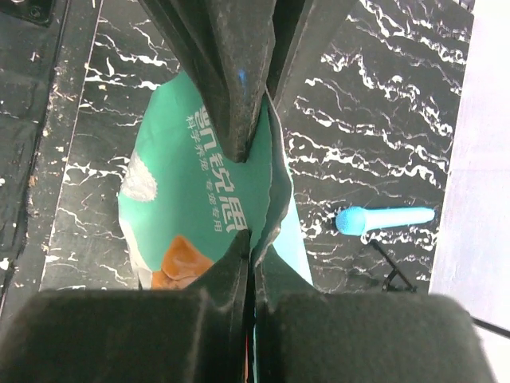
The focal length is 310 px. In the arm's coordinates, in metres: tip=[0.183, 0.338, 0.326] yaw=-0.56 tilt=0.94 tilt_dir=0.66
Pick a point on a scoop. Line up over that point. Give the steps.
Scoop: pixel (356, 219)
Spot straight below the gripper: (157, 208)
Gap right in the image ≈ 0.311 m
Gap up in the image ≈ -0.023 m
Image right, in the arm's axes = (cos(yaw), sin(yaw)) = (cos(-0.56), sin(-0.56)) = (0.847, -0.531)
Image up, in the arm's axes = (-sin(yaw), cos(yaw)) = (0.531, 0.847)
Move = gap right * image right + gap up * image up = 0.311 * (0.847, -0.531) + (-0.023) * (0.531, 0.847) = (0.251, -0.185) m
New position = tip + move = (0.183, 0.338) + (0.251, -0.185) = (0.434, 0.153) m
Distance to move = sqrt(0.251^2 + (-0.185)^2) = 0.312 m
Lined up already (within 0.02 m)? 0.312 >= 0.02, so no
